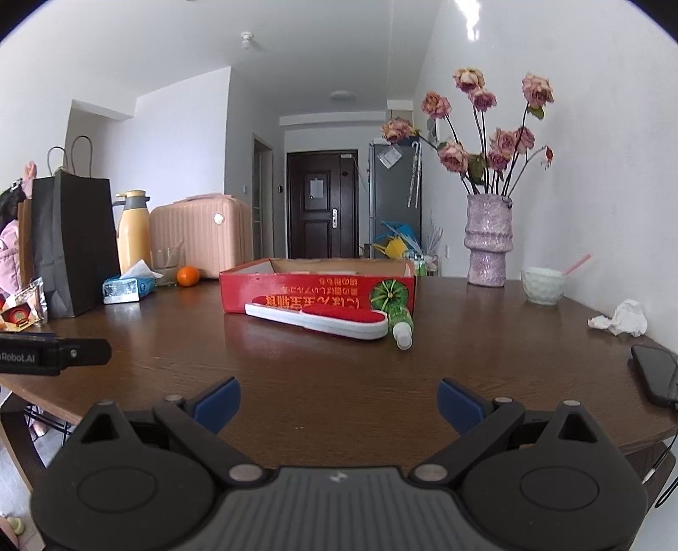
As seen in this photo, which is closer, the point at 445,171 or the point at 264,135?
the point at 445,171

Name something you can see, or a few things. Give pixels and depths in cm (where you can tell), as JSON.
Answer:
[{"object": "open red cardboard box", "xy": [318, 292], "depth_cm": 48.9}, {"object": "small green spray bottle", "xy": [401, 324], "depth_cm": 38.5}, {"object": "phone", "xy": [657, 373]}]

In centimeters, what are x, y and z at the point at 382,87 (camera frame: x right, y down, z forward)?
(51.3, -270.8, 321.1)

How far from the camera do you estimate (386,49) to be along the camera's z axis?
225.6 cm

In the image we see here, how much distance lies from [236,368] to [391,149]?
10.782 feet

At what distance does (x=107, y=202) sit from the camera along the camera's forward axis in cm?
64.2

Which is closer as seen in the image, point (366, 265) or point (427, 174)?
point (366, 265)

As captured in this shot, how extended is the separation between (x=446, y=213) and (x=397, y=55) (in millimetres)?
1756

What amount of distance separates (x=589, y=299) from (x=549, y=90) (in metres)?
0.474

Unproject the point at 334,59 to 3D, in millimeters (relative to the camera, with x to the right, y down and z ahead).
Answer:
(-59, -2548, 2518)

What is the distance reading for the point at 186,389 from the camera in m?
0.270

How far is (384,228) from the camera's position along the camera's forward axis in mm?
3202

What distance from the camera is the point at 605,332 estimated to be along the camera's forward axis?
391 mm

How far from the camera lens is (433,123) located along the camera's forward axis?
2145 mm

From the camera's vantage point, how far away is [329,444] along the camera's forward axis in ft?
0.670

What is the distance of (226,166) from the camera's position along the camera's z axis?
111.07 inches

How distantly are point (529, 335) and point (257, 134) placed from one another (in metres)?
4.122

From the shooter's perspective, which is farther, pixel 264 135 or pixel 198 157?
pixel 264 135
